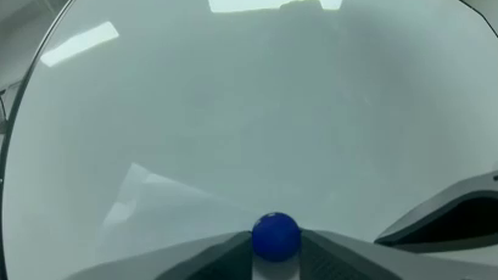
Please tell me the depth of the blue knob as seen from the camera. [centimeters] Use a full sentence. The camera sees the blue knob at a depth of 9.9 centimeters.
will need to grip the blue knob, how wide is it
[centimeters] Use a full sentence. Width-wise, the blue knob comes in at 2.8 centimeters.
